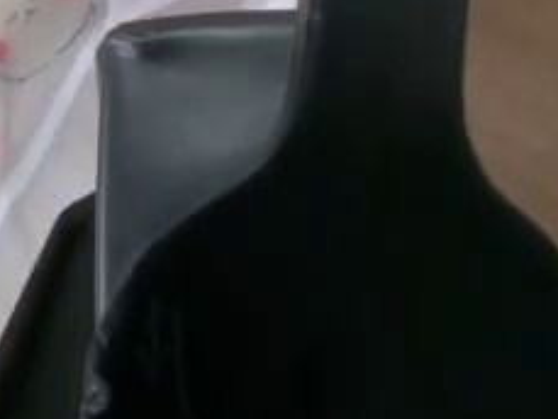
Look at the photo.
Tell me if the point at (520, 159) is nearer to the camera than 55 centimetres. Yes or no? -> Yes
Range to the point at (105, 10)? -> Roughly 35.7 centimetres
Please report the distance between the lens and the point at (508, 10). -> Roughly 32.0 centimetres
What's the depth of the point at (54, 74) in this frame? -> Roughly 35.7 centimetres
